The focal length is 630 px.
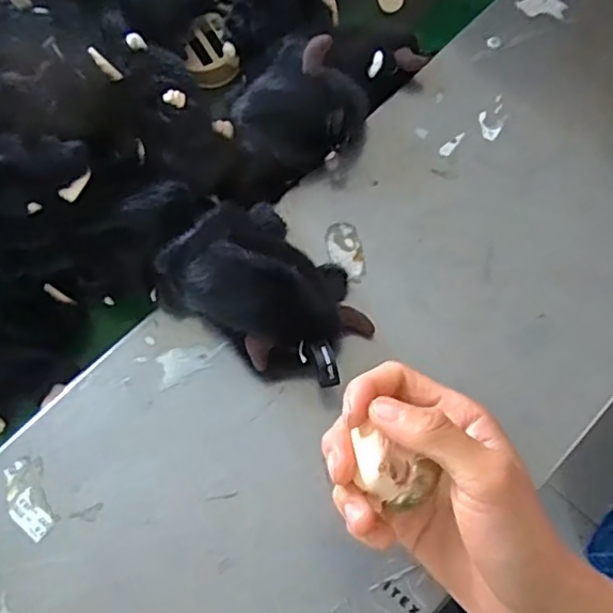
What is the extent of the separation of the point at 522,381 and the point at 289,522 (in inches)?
6.20

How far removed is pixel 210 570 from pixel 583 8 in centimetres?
46.3

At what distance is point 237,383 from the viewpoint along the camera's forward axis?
1.249 ft

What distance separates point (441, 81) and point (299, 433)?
27.2 cm

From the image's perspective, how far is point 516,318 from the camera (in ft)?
1.26

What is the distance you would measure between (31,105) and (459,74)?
29.0 cm

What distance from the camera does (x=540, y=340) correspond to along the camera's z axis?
0.38 m

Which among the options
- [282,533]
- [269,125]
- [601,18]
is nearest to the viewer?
[282,533]

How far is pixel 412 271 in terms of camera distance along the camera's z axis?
1.320 feet

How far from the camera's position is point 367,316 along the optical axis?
1.287 feet

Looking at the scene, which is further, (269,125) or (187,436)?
(269,125)

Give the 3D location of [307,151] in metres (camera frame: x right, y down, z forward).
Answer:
(0.000, -0.102, 0.414)

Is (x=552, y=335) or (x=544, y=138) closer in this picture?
(x=552, y=335)

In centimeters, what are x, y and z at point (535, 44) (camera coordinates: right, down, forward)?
(16.8, -19.2, 46.1)

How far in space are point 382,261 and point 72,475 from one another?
0.23 metres

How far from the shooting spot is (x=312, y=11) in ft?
1.49

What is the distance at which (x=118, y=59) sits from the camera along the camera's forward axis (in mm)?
416

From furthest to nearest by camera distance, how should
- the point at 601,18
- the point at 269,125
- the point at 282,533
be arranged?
the point at 601,18
the point at 269,125
the point at 282,533

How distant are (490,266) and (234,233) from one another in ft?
0.53

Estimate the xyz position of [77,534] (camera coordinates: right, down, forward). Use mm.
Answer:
(-129, 129, 355)

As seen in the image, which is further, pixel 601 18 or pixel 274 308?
pixel 601 18

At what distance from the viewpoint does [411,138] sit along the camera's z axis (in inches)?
17.21

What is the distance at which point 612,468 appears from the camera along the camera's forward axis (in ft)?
3.28
